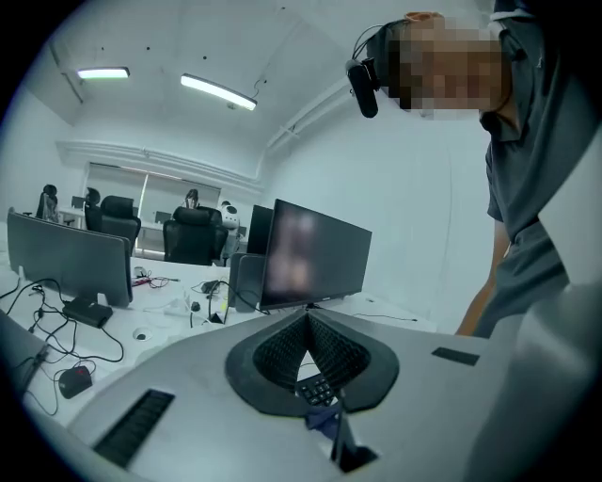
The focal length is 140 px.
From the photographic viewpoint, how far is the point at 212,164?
225.5 centimetres

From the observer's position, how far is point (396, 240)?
97.6 cm

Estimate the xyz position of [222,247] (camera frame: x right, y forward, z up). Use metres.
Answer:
(-0.942, 1.543, -0.077)

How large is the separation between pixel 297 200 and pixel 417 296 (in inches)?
74.72

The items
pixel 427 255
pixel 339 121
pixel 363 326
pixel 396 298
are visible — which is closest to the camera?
pixel 363 326

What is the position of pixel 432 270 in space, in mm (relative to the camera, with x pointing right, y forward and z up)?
(863, 741, -200)

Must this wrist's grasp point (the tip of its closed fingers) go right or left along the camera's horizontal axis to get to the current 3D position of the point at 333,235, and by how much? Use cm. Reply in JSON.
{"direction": "right", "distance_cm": 12.3}

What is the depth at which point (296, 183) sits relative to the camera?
222.8 centimetres

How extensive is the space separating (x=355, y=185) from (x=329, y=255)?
106.3 centimetres

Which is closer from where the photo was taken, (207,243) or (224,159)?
(207,243)

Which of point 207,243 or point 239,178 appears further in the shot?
point 239,178

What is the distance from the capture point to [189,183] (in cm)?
240.8

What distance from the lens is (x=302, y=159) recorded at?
87.46 inches

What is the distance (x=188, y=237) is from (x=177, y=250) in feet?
0.600

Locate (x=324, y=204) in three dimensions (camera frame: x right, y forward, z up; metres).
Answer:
(0.260, 1.671, 0.433)

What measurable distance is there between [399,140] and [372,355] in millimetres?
1585

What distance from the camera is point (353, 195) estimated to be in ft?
4.446

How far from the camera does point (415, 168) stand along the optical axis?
0.883m

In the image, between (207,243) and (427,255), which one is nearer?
(427,255)

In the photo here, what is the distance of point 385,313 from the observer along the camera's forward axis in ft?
2.499

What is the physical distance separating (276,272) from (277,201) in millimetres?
226

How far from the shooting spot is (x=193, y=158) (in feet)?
6.651

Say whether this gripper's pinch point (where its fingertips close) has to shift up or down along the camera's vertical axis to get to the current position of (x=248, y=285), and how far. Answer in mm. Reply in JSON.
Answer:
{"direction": "down", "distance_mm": 123}

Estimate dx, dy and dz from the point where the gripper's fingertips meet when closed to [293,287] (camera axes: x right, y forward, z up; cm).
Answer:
(-3.9, 39.2, -11.8)

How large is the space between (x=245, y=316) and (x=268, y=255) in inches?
11.85

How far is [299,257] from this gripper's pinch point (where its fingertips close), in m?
0.392

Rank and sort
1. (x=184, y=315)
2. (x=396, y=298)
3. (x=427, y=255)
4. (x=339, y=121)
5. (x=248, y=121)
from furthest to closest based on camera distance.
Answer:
(x=248, y=121)
(x=339, y=121)
(x=396, y=298)
(x=427, y=255)
(x=184, y=315)
